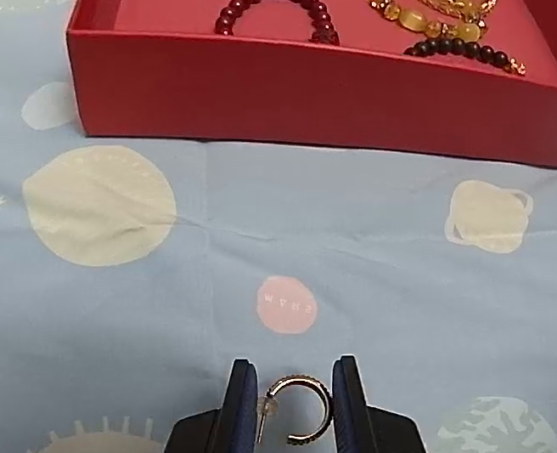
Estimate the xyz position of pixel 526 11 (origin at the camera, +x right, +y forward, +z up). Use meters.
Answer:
(0.152, 0.278, 0.134)

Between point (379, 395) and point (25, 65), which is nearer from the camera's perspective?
point (379, 395)

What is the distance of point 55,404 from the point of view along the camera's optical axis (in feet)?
0.45

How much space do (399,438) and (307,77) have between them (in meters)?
0.12

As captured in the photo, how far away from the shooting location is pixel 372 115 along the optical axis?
18.1 centimetres

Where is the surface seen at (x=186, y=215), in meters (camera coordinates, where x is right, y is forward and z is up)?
(-0.031, 0.175, 0.004)

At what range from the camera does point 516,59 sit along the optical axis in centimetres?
25.0

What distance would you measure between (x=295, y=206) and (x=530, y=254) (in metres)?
0.10

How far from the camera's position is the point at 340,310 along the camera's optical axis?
0.17 meters

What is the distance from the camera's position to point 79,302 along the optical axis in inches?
6.05

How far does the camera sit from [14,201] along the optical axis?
0.17 metres

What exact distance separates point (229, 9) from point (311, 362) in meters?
0.16

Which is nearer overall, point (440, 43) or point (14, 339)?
point (14, 339)

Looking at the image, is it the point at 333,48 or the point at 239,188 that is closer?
the point at 333,48

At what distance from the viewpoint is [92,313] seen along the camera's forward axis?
0.502 feet

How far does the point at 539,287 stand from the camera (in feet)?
0.60

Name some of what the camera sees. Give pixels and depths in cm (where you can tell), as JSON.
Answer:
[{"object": "shallow red cardboard box", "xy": [360, 103], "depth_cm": 17.5}, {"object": "post", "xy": [261, 418]}, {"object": "dark red bead bracelet", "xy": [275, 5]}]

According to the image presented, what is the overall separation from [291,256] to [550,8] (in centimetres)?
22.6
